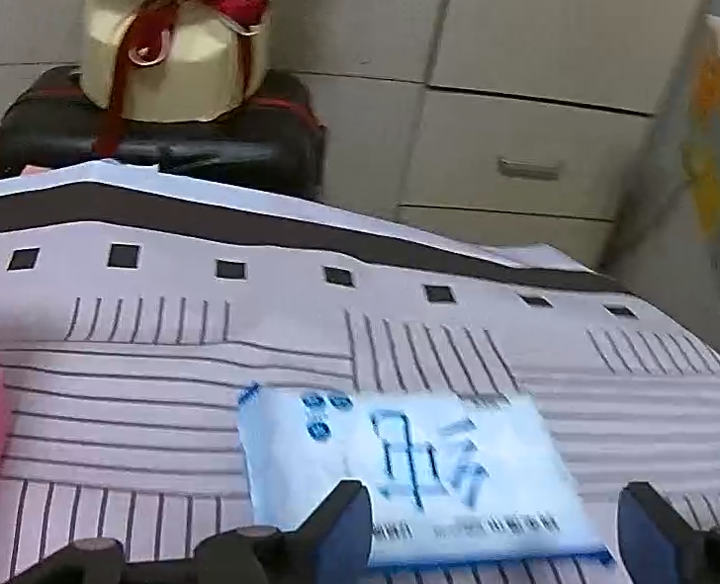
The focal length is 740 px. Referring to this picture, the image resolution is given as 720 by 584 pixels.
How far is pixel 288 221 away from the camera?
0.407 m

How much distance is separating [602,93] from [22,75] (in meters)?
0.774

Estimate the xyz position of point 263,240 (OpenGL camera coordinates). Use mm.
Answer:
(-51, 27, -384)

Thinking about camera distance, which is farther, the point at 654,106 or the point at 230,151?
the point at 654,106

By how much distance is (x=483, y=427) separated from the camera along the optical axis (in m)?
0.265

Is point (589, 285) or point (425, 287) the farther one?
point (589, 285)

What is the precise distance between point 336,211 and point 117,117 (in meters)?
0.349

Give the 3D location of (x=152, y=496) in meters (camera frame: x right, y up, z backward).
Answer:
(-0.074, -0.070, -0.244)

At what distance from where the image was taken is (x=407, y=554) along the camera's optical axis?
21.7 centimetres

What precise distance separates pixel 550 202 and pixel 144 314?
0.856m

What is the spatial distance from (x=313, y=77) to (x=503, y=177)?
31.5cm

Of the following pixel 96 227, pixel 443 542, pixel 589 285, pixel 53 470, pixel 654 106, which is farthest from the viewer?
pixel 654 106

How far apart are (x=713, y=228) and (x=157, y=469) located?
0.629 metres

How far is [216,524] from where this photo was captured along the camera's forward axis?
0.782ft

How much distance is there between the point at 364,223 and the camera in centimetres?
42.7

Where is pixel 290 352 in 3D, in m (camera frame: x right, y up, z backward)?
(-0.030, -0.025, -0.311)

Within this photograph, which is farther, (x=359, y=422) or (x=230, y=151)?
(x=230, y=151)

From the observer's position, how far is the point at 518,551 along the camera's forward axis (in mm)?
228

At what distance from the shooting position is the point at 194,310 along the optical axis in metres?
0.325

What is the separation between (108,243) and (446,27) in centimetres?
65.4

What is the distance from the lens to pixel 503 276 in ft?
1.350

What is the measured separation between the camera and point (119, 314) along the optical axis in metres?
0.315

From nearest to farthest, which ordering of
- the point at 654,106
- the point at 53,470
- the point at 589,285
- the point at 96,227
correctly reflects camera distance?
the point at 53,470, the point at 96,227, the point at 589,285, the point at 654,106
